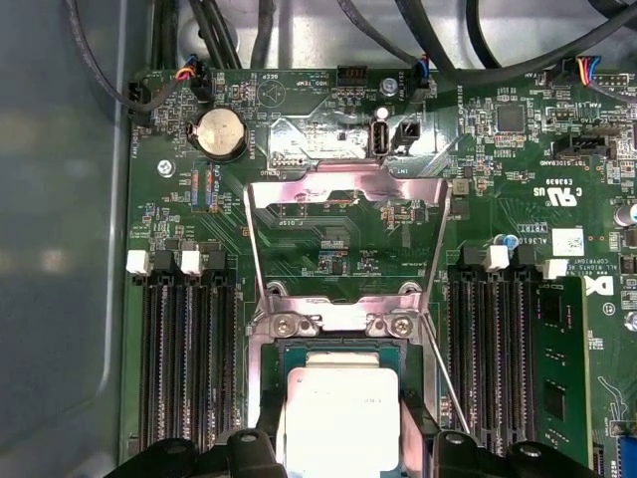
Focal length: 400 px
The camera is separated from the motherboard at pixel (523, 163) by 7 inches.
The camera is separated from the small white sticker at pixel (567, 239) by 6 inches.
